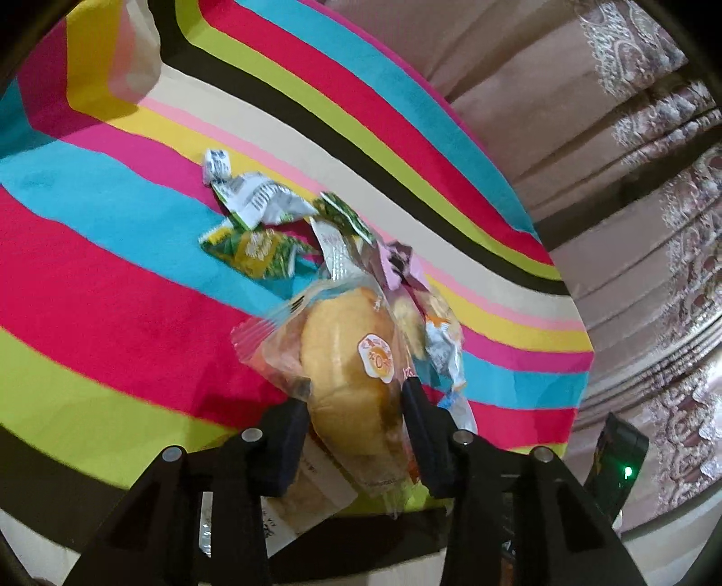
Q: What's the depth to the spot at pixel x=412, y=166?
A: 38.1 cm
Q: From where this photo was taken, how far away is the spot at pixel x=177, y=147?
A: 16.1 cm
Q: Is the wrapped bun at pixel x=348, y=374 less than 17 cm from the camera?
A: Yep
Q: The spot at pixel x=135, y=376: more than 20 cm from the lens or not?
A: Nope
